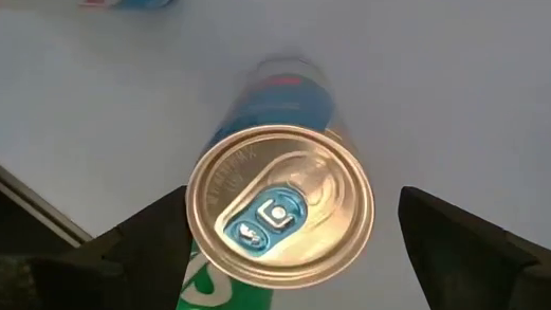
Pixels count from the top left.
Query: Measure the upright slim Red Bull can near (279, 203) to the surface at (503, 183), straight line. Reply in plain English.
Result: 200 mm or so.
Query: hey which is further back, the upright slim Red Bull can near (279, 203) or the surface at (252, 298)
Reply in plain English.
Result: Probably the surface at (252, 298).
Query: Say whether the surface at (105, 93) is located less than 100 mm from the camera that shot this.
Result: No
Query: Measured from the camera, is the surface at (503, 183) farther than the surface at (162, 295)?
Result: Yes
Query: What's the distance to the surface at (510, 90) from the camera position? Reply in plain English.
Result: 202 mm from the camera.
Query: Give me the depth of the surface at (15, 236). Reply in plain English.
Result: Depth: 265 mm.
Query: What is the distance between the camera and the surface at (142, 146)? Reply in plain English.
Result: Around 231 mm.
Query: I need the actual distance from the surface at (105, 93) to the surface at (15, 236), not the on-screen one. Reply in plain English.
Result: It comes to 148 mm.
